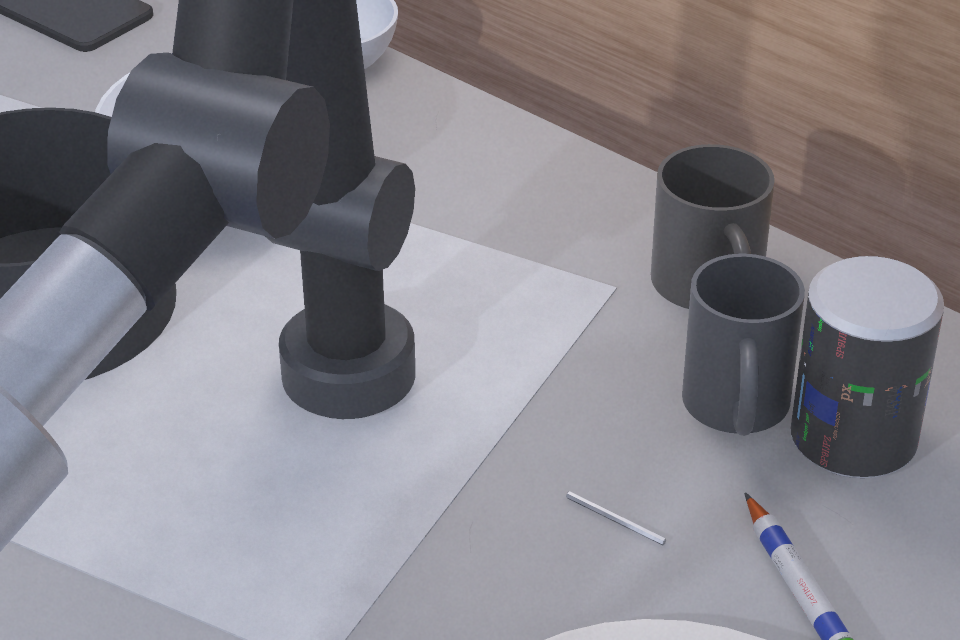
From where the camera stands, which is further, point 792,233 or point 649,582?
point 792,233

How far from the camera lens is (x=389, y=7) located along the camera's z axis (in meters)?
1.450

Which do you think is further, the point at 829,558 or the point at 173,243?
the point at 829,558

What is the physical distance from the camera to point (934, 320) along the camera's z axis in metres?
1.042

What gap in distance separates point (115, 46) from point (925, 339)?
719mm

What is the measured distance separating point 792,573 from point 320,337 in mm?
305

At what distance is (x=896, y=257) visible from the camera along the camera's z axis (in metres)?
1.367

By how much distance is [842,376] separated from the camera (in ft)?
3.461

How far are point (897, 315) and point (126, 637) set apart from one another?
0.448m

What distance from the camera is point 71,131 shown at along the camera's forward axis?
1.239 meters

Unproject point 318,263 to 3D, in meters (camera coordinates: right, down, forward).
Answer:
(-0.092, -0.032, 1.087)

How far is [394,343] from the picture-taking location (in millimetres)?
1140

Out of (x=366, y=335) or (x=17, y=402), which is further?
(x=366, y=335)

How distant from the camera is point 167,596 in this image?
1.029m

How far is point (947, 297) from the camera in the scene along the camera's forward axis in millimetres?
1353

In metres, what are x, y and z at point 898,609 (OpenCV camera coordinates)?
(0.223, 0.154, 1.022)

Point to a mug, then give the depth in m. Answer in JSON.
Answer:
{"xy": [742, 353], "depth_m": 1.075}

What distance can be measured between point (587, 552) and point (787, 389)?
6.54 inches
